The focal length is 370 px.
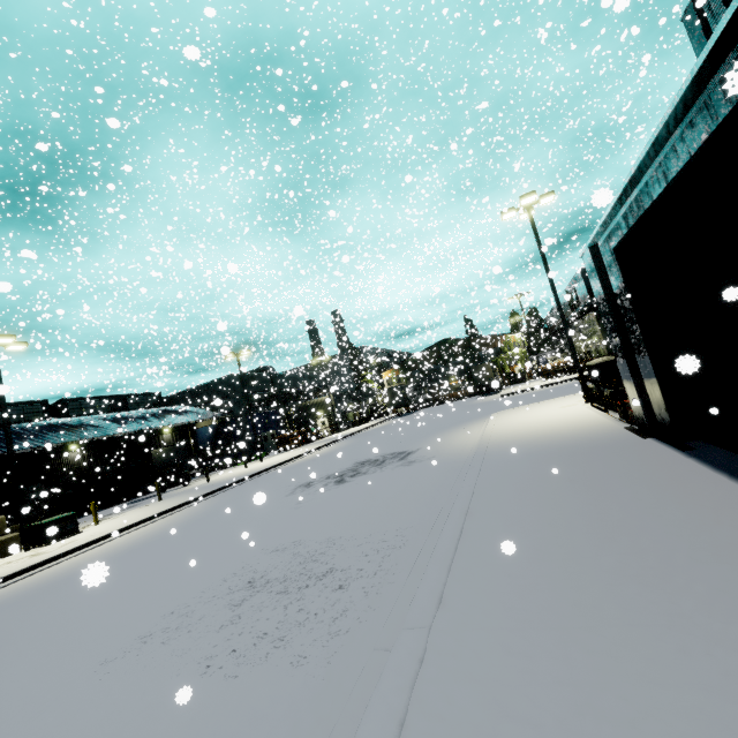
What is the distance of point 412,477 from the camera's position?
12.2m

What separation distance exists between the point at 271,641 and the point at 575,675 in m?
3.72

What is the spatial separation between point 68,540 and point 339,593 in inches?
694

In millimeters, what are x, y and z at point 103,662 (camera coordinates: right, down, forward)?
(-3965, 4377, 5504)

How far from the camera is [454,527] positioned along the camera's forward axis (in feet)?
20.6

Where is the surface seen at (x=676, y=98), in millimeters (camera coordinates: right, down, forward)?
(3494, -3074, 4195)

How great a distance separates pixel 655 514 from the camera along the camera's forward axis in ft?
16.4

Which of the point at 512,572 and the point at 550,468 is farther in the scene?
the point at 550,468

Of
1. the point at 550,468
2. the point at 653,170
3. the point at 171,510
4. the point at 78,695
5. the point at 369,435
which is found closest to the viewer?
the point at 78,695

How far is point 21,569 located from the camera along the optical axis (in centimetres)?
1280

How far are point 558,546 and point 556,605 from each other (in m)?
1.29

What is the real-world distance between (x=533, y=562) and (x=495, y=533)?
1.15 meters

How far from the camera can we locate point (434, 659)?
134 inches

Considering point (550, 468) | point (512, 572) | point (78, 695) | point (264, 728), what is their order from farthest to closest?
point (550, 468) → point (78, 695) → point (512, 572) → point (264, 728)

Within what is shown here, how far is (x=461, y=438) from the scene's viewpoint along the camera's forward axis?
17.7 meters

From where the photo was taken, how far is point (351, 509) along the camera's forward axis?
34.0 feet

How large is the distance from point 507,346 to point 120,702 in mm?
60926

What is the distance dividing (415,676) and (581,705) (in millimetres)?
1301

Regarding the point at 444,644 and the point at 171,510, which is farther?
the point at 171,510

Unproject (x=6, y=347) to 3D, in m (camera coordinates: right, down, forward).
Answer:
(-17.78, -1.05, 18.09)

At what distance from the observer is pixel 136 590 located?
27.2ft

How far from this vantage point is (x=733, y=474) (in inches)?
221
